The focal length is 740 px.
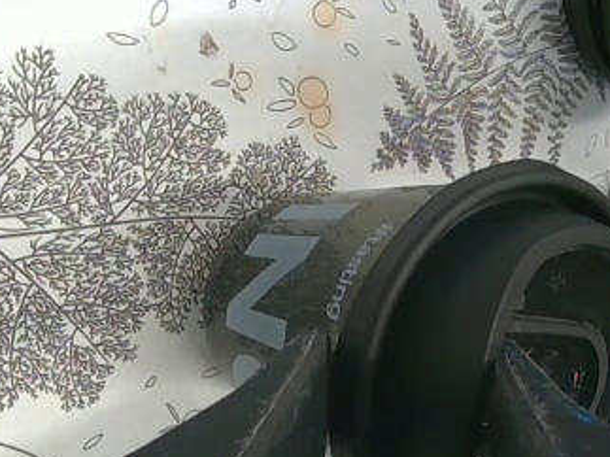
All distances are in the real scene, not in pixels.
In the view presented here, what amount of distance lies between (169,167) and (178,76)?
0.02 metres

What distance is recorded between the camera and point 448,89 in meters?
0.27

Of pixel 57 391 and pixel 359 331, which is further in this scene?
pixel 57 391

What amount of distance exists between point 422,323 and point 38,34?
0.12 meters

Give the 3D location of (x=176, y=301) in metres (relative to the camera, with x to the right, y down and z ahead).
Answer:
(-0.036, 0.021, 0.216)

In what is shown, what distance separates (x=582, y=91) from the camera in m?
0.32

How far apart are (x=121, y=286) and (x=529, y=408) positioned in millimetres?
135

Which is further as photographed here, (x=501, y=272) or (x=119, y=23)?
(x=119, y=23)

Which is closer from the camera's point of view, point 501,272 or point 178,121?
point 501,272

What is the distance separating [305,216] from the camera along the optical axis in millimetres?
196

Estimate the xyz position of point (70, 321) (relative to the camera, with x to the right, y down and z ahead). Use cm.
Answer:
(-6.0, 2.4, 20.0)

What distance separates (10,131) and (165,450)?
120mm

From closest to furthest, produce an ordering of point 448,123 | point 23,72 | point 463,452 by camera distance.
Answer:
point 463,452, point 23,72, point 448,123

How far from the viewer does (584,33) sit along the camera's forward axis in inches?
11.32

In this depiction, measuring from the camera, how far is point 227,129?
21.8 cm

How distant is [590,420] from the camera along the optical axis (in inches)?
3.64

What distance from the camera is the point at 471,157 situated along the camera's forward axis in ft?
0.92

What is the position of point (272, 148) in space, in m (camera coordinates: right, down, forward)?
(-0.009, -0.024, 0.227)

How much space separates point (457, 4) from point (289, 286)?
0.14 meters

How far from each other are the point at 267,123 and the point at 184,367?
75mm

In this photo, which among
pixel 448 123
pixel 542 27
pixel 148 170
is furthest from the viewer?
pixel 542 27

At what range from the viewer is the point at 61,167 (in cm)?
19.3

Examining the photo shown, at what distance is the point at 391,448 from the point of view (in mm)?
137
